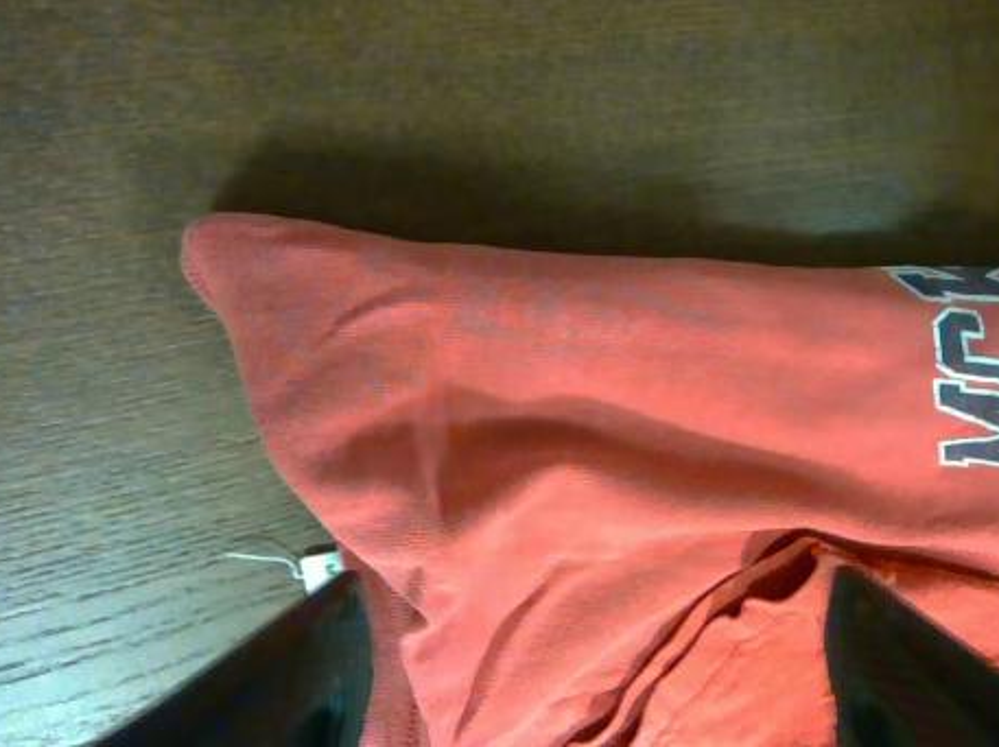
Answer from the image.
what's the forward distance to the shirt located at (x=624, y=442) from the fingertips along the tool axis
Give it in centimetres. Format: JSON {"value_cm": 6.8}
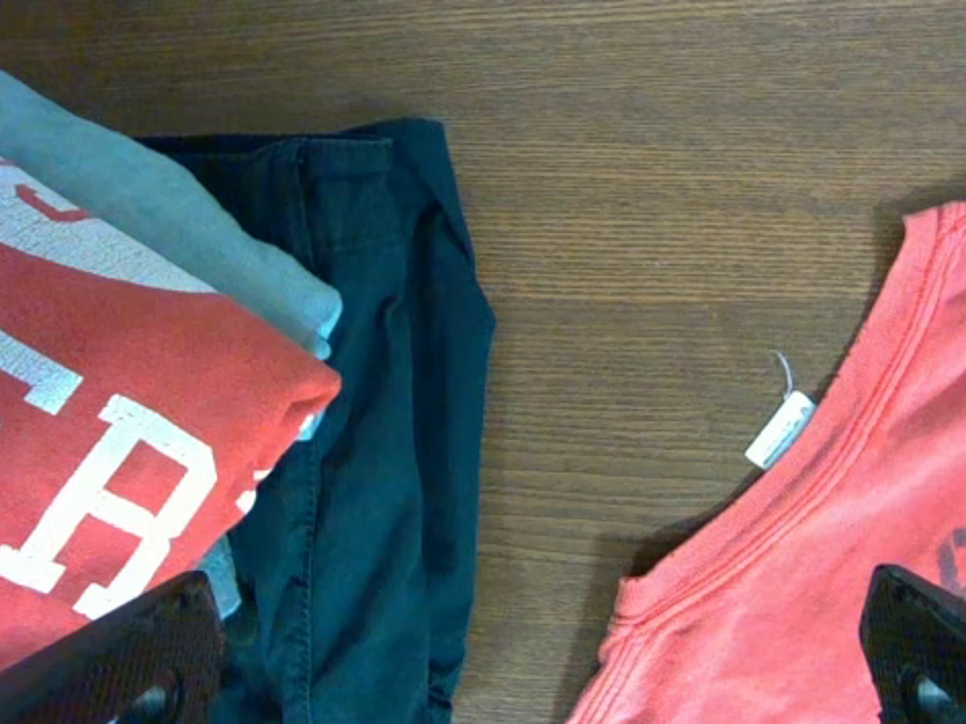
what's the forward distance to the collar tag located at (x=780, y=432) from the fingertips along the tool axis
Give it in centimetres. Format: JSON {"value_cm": 15.4}
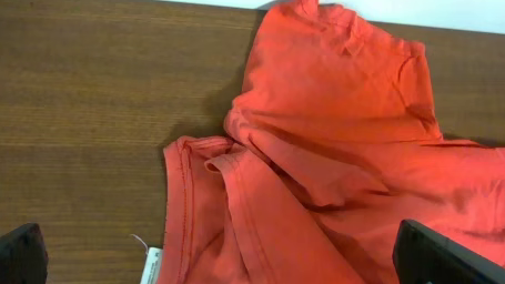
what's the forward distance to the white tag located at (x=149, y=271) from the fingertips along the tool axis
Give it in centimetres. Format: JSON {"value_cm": 12.1}
